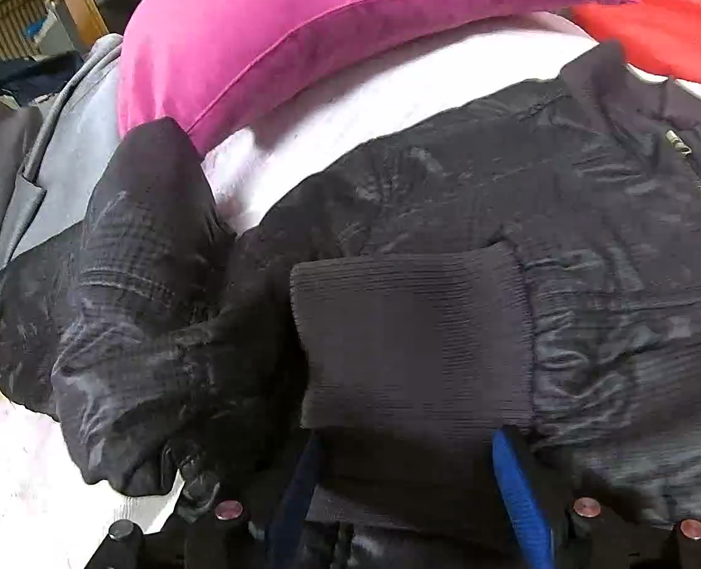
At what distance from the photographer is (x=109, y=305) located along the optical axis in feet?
0.476

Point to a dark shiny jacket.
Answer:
(652, 287)

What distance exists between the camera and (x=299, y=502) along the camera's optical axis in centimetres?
8.3

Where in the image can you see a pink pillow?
(310, 8)

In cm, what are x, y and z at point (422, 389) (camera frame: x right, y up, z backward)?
(2.4, -3.6, -12.4)

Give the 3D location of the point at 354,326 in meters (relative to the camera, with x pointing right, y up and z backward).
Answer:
(0.002, -0.015, -0.136)

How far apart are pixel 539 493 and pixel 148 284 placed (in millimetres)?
166

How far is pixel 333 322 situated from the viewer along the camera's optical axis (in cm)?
13.8

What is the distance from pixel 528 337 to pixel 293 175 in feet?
0.827

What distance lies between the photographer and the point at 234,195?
32.8cm

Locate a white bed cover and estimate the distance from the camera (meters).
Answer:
(404, 94), 0.315 meters

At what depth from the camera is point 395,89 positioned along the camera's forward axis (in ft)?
1.045

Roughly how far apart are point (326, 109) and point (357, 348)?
28.3 centimetres

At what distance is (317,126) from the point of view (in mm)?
338

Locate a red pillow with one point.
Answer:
(682,3)

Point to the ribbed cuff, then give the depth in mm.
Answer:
(409,341), 130 mm

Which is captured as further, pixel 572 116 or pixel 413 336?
pixel 572 116

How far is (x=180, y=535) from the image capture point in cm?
6.6

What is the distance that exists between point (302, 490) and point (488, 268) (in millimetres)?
97

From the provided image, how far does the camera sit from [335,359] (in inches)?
5.34

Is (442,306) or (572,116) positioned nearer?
(442,306)

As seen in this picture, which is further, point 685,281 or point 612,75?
point 612,75
